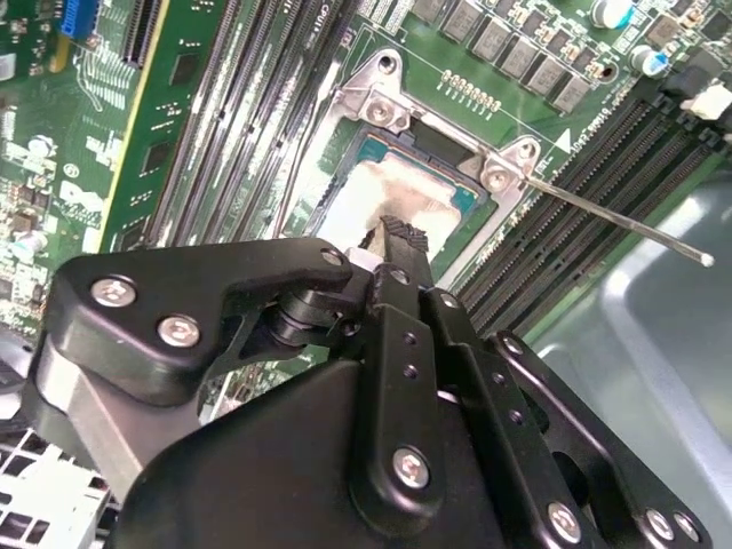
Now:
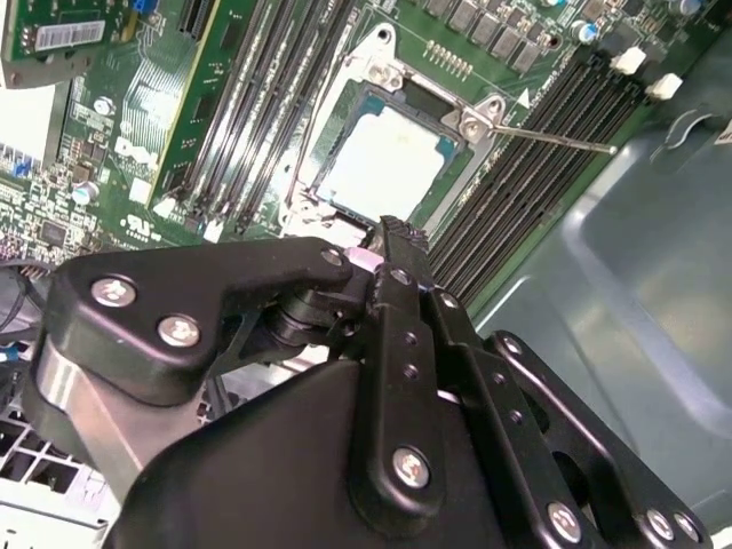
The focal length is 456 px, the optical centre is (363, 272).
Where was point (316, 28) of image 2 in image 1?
[299, 53]
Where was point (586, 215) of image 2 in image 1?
[631, 277]
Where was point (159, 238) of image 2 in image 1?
hidden
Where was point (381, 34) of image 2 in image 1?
[383, 62]
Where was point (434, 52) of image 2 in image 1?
[451, 84]
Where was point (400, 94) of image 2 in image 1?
[407, 136]
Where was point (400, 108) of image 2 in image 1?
[407, 153]
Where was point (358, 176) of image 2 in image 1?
[354, 233]
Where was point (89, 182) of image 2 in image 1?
[34, 231]
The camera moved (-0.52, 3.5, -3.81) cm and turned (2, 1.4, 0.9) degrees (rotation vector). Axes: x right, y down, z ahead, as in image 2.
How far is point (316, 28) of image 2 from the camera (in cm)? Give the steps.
Same point in image 1: (299, 53)
Lens distortion: small
With the camera's turn undone = (299, 53) rotated by (-2, -1.4, -0.9) degrees = (285, 73)
Disparity in y = 73 - 28 = 45 px
Pixels from centre = 73 - 272 = -199 px
Depth = (focal length * move down - pixels from centre * move ahead) / disparity = (456 * 3.5 - (-199) * (-3.81)) / 45 = (1596 - 758.19) / 45 = 837.81 / 45 = 18.6 cm
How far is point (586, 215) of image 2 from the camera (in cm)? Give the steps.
Same point in image 1: (631, 277)
Lens distortion: small
With the camera's turn undone = (631, 277) rotated by (-2, -1.4, -0.9) degrees = (617, 289)
Disparity in y = 289 - 215 = 74 px
Pixels from centre = 289 - 272 = 17 px
Depth = (focal length * move down - pixels from centre * move ahead) / disparity = (456 * 3.5 - 17 * (-3.81)) / 74 = (1596 - (-64.77)) / 74 = 1660.77 / 74 = 22.4 cm
